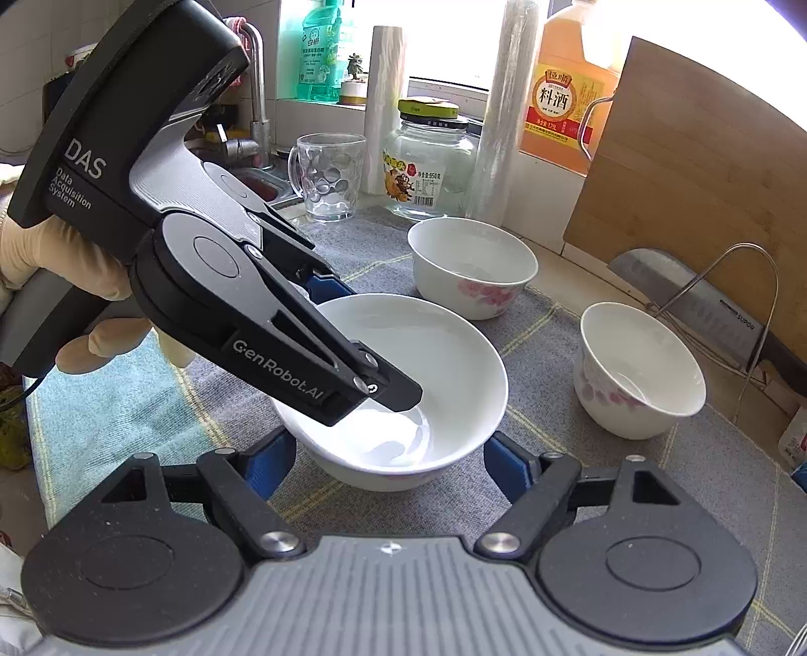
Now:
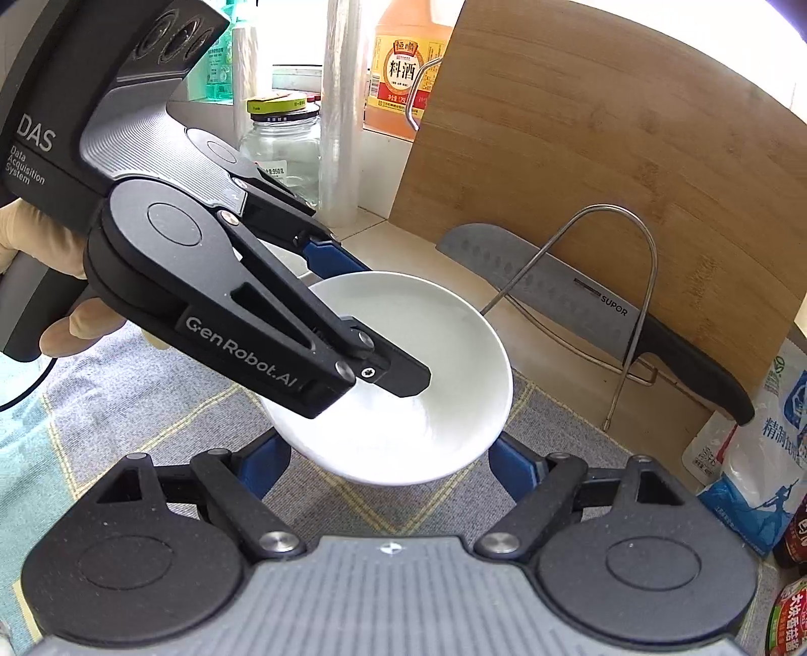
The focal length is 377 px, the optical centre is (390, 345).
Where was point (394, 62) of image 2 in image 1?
[545, 89]
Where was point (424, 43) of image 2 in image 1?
[578, 77]
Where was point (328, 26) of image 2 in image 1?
[500, 45]
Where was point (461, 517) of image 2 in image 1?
hidden
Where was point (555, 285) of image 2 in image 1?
[705, 305]
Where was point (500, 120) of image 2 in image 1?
[664, 163]
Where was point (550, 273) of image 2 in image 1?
[702, 295]
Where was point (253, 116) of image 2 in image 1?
[405, 116]
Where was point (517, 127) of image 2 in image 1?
[678, 171]
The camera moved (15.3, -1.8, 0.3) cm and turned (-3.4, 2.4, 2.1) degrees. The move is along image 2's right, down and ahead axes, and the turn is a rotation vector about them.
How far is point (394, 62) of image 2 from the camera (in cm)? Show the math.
Match in image 1: (545, 89)
Lens distortion: too large to triangulate
Estimated depth ≈ 32.6 cm
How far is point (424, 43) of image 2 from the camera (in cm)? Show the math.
Match in image 1: (578, 77)
Lens distortion: too large to triangulate
Estimated depth ≈ 29.2 cm
